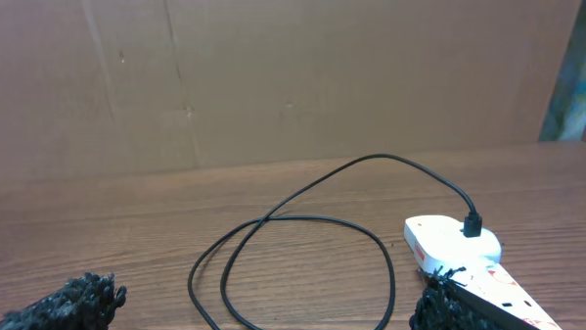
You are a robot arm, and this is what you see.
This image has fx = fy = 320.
forward reach from fingertips to the socket at (446, 246): 17 centimetres
the socket at (446, 246) side relative to gripper (left/right): right
